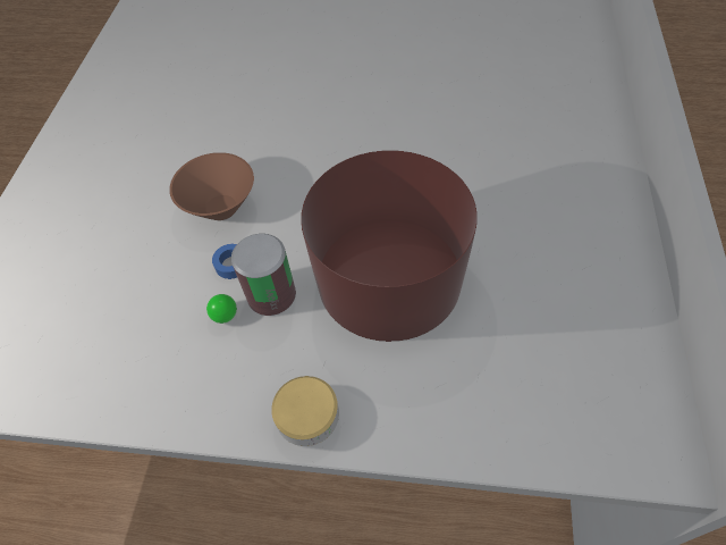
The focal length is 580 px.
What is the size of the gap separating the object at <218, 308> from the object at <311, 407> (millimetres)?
138
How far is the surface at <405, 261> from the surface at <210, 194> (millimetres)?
355
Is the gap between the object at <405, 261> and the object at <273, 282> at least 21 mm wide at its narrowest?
Yes.
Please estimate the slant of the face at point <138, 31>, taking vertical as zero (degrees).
90
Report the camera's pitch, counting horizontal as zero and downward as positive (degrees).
56
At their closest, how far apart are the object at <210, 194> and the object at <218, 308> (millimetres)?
129
